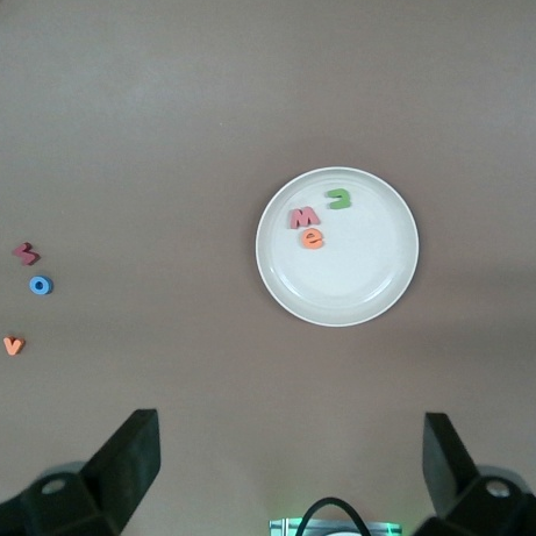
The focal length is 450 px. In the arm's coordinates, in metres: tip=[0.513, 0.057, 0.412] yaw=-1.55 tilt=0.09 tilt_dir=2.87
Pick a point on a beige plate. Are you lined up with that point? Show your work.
Beige plate: at (347, 281)
Spot straight below the gripper: (320, 242)
Error right in the picture ~ 0.032 m
Error up in the picture ~ -0.052 m
Picture right, in the arm's axes = (cos(yaw), sin(yaw)) = (cos(-1.55), sin(-1.55)) = (0.021, -1.000)
Picture up, in the arm's axes = (-sin(yaw), cos(yaw)) = (1.000, 0.021)
Move = error right * picture right + error up * picture up = 0.032 * (0.021, -1.000) + (-0.052) * (1.000, 0.021) = (-0.051, -0.033) m
Goal = tip + move = (0.513, 0.057) + (-0.051, -0.033) = (0.462, 0.024) m
Distance to move = sqrt((-0.051)**2 + (-0.033)**2) = 0.061 m
Lined up (within 0.02 m)? 0.061 >= 0.02, so no
